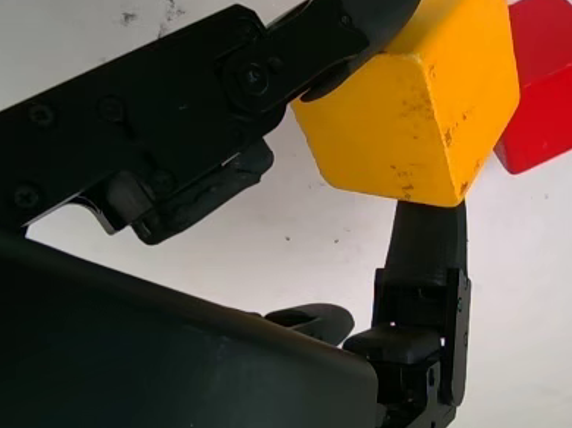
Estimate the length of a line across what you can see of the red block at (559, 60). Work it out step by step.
Physical span: about 6.4 cm
Edges: (550, 158), (566, 1)
Span in pixels = sqrt((566 - 550)^2 + (158 - 1)^2) = 158 px
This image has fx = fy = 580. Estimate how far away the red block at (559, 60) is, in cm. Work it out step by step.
Depth = focal length * physical span / span in pixels = 580 * 6.4 / 158 = 23.5 cm
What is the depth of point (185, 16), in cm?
21.8
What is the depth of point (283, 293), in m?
0.365
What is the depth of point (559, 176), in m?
0.341
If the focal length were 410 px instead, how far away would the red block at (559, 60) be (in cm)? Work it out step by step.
Depth = focal length * physical span / span in pixels = 410 * 6.4 / 158 = 16.6 cm
